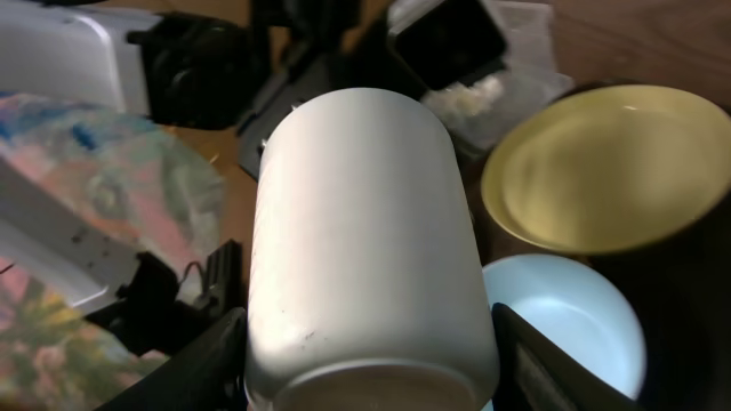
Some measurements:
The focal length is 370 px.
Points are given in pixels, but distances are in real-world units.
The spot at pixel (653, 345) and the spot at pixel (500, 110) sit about 11.7 inches from each other.
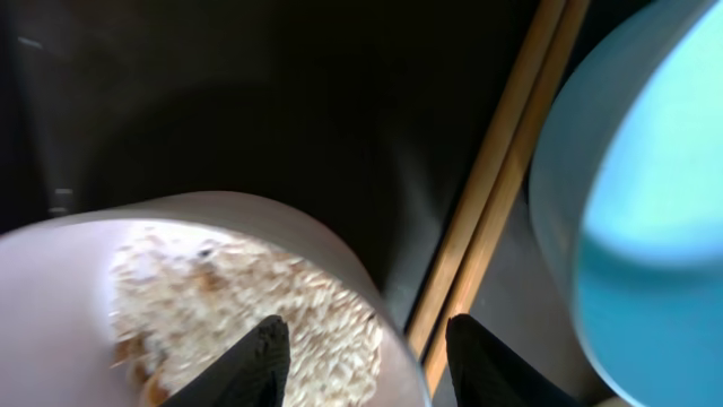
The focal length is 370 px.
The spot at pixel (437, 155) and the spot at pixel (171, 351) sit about 4.4 inches from each other.
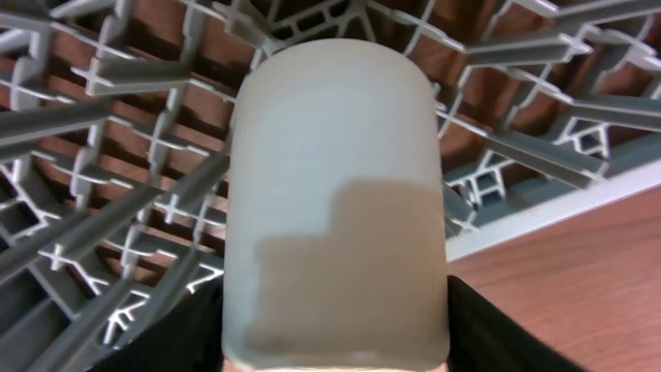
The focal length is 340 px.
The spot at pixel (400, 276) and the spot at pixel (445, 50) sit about 6.5 inches from each other.
